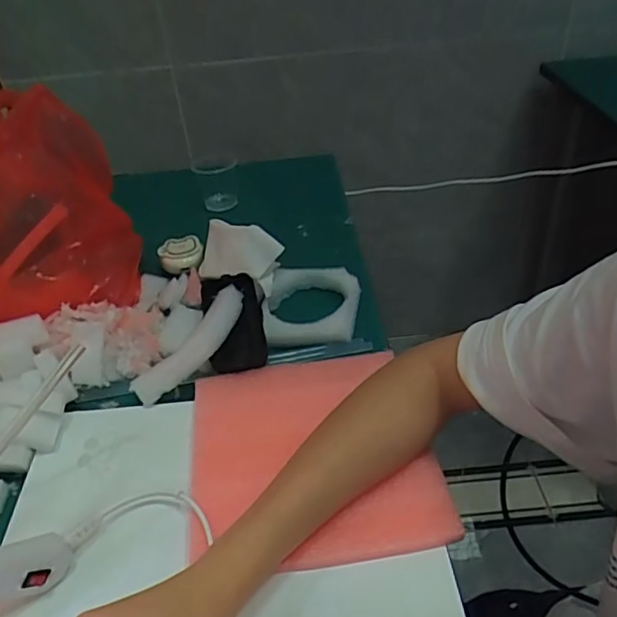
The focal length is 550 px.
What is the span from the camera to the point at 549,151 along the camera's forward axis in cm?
121.5

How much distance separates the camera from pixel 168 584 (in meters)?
0.29

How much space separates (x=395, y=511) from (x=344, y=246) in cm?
75.1

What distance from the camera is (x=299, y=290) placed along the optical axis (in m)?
0.59

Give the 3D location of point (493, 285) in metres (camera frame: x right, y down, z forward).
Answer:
(0.447, -0.055, 1.341)

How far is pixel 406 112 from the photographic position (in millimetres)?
1142

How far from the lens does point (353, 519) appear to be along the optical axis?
0.36 metres

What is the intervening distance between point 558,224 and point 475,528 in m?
0.68

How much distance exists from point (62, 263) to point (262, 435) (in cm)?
24.1

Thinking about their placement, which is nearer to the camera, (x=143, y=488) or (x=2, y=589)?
(x=2, y=589)

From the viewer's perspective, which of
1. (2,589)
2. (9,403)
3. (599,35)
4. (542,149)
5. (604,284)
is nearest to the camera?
(604,284)

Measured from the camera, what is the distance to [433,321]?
1429mm

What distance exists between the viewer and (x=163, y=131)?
3.911 ft

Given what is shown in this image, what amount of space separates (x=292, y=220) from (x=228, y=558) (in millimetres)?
710

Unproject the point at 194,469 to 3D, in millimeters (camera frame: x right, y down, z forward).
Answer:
(-82, 117, 401)

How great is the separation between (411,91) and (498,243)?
1.287 feet

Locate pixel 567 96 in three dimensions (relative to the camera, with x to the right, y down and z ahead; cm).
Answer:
(53.1, -43.5, 113.8)

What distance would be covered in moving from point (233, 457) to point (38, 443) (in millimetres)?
157

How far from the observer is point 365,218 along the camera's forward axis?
124.6cm

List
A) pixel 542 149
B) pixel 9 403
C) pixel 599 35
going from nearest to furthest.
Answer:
pixel 9 403
pixel 599 35
pixel 542 149

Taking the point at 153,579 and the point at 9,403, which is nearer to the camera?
the point at 153,579

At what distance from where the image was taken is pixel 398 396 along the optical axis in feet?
1.25

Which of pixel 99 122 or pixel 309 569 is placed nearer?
pixel 309 569
